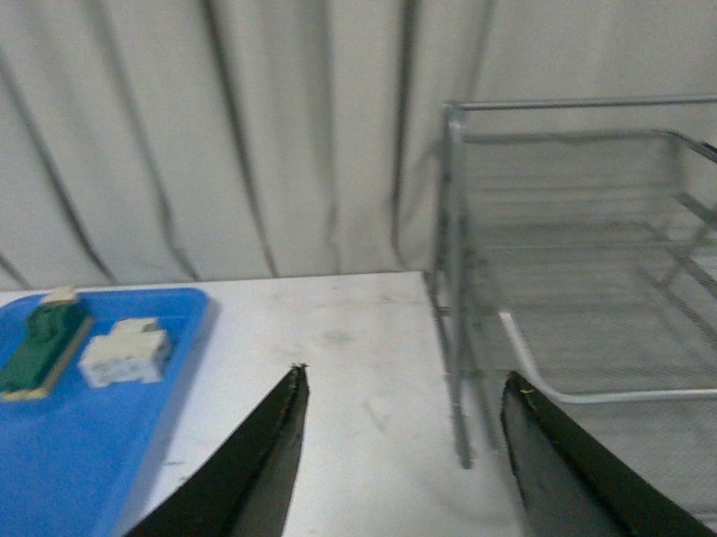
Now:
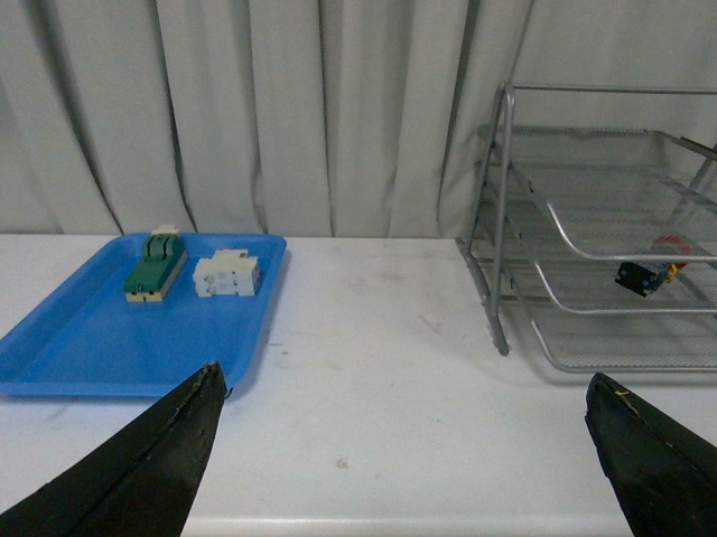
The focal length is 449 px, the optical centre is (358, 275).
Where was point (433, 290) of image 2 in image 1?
[385, 357]
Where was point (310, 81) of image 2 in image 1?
[208, 102]
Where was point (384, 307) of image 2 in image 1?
[321, 389]
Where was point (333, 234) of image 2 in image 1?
[274, 274]
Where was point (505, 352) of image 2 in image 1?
[468, 464]
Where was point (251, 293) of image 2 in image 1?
[156, 379]
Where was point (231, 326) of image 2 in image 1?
[123, 433]
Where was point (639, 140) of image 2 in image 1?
[645, 147]
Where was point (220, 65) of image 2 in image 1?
[87, 91]
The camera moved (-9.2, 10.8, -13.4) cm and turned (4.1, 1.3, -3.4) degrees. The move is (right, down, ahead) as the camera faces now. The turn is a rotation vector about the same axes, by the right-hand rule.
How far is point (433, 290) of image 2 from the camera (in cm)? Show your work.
Match in image 1: (385, 357)
Lens distortion: small
With the camera's turn undone = (385, 357) rotated by (-4.1, -1.3, 3.4) degrees = (369, 392)
Shift in y = 392 − 290 = 102 px
Pixels from centre = 392 − 275 = 117 px
Depth = (focal length × move down − pixels from centre × move ahead) / shift = (449 × 10.8 − 117 × (-13.4)) / 102 = (4849.2 − (-1567.8)) / 102 = 6417 / 102 = 62.9 cm
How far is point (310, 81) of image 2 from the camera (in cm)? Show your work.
Match in image 1: (208, 102)
Lens distortion: small
With the camera's turn undone = (208, 102) rotated by (-4.1, -1.3, 3.4) degrees = (210, 128)
Shift in x = 210 − 310 = -100 px
Pixels from centre = 210 − 358 = -148 px
Depth = (focal length × move right − pixels from centre × move ahead) / shift = (449 × (-9.2) − (-148) × (-13.4)) / (-100) = (-4130.8 − 1983.2) / (-100) = -6114 / (-100) = 61.1 cm
